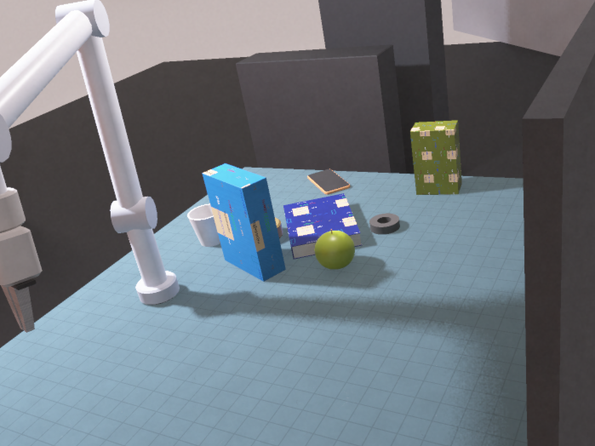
Measured from the camera, the book at pixel (318, 222) is 147 cm away.
The direct distance between pixel (343, 225) and the book at pixel (318, 222) works out to 7 cm.
The actual distance between the cup at pixel (204, 225) and the phone at pixel (328, 181) is close to 40 cm.
Weighing the cup at pixel (204, 225) against the box at pixel (245, 220) for camera distance, the nearer is the box.
